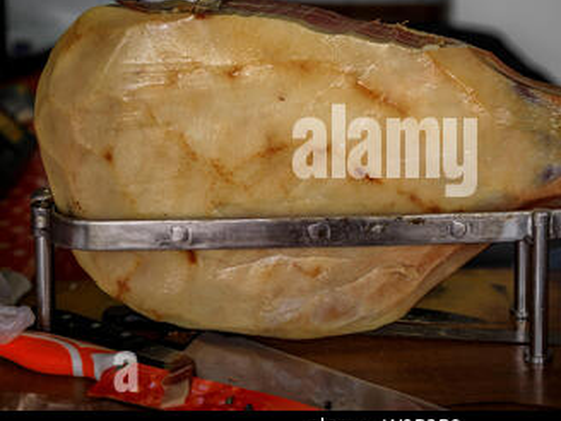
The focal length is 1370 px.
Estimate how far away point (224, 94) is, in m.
1.196
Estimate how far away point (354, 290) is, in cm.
126.9
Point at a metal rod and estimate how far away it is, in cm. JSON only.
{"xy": [539, 290], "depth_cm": 122.4}
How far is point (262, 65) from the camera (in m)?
1.193
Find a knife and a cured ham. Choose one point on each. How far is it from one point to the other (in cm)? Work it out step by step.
Knife: at (238, 368), depth ≈ 124.2 cm
Cured ham: at (247, 142), depth ≈ 120.1 cm
Difference across the image ≈ 20.4 cm
Depth difference = 124.2 − 120.1 = 4.1 cm
Distance = √(difference across the image² + depth difference²) = √(20.4² + 4.1²) = 20.8 cm
